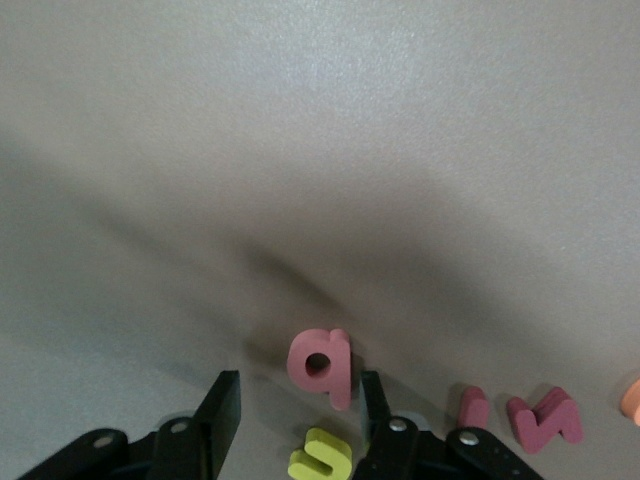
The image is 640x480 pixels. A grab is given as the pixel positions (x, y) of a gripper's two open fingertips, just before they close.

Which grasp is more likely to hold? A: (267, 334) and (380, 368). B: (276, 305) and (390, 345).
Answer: A

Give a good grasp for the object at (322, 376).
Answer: [[263, 366], [377, 367]]

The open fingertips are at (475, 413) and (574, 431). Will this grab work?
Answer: No

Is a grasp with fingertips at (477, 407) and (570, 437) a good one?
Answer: No

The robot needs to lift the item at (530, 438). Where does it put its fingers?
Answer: [[530, 378], [551, 457]]

